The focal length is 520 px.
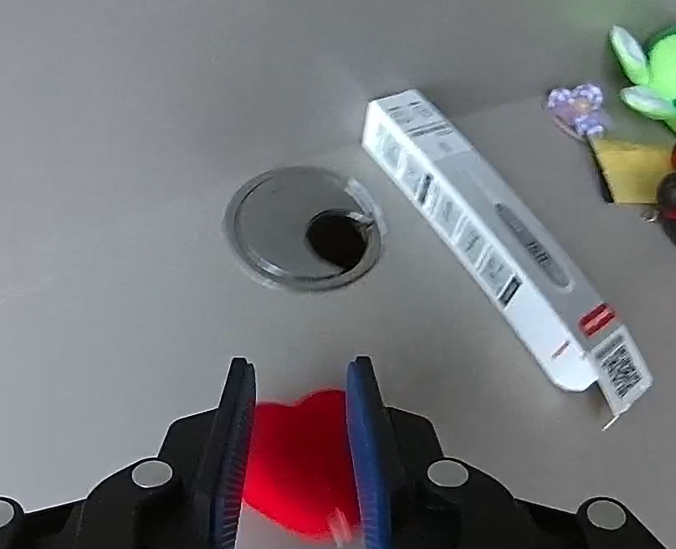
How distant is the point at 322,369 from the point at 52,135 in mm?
122

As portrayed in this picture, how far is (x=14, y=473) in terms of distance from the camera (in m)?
0.138

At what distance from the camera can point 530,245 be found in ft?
0.589

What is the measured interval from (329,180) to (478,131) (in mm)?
92

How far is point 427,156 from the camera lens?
198 mm

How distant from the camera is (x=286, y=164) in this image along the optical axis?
0.219 m

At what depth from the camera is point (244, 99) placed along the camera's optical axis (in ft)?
0.598

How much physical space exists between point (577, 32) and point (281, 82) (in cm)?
18.8

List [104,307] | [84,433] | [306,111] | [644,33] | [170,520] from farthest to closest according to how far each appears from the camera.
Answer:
1. [644,33]
2. [306,111]
3. [104,307]
4. [84,433]
5. [170,520]

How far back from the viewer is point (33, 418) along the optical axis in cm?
15.0

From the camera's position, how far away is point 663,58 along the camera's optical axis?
263mm

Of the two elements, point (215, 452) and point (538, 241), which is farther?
point (538, 241)

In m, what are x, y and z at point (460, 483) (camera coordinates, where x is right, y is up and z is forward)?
(0.021, -0.034, 0.079)

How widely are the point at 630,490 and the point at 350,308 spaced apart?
0.131 meters

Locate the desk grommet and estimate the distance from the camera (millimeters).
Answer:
(305, 239), 198 millimeters

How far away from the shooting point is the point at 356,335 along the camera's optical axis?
0.182 m

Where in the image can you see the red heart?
[296,474]

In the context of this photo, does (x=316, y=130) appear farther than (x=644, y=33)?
No

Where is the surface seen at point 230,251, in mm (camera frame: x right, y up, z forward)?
(-40, 9, 192)
